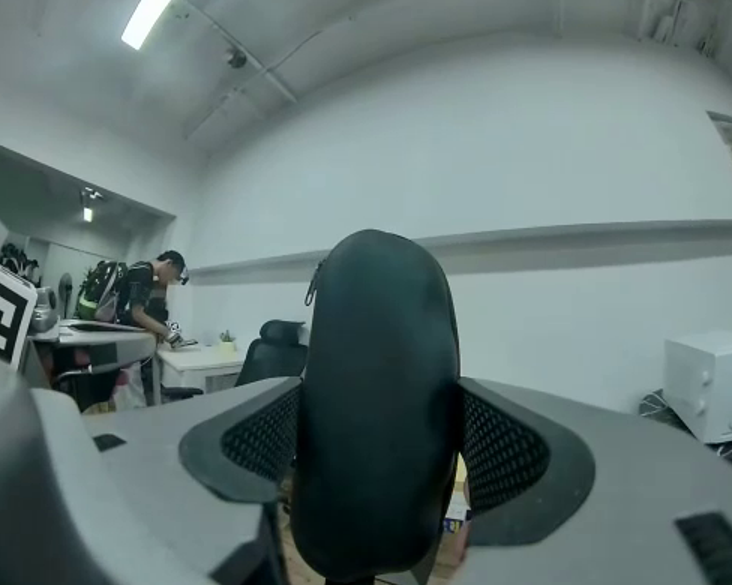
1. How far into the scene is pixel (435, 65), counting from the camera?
Maybe 109.6 centimetres.
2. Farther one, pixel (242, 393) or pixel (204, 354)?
That would be pixel (204, 354).
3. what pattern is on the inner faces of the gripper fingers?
a grid of small raised bumps
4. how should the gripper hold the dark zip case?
Squeeze it gently from both sides with just enough force to stop it slipping, since the shell may give.
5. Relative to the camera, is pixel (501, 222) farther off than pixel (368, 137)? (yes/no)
no
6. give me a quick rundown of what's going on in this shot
A gripper is holding a dark rounded case upright between its two fingers in a white-walled room. In the background on the left, a person in a cap with a backpack leans over a white desk, with a black office chair nearby. A white box-shaped unit sits off to the right.
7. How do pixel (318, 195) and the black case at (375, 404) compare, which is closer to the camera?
I'd say the black case at (375, 404).
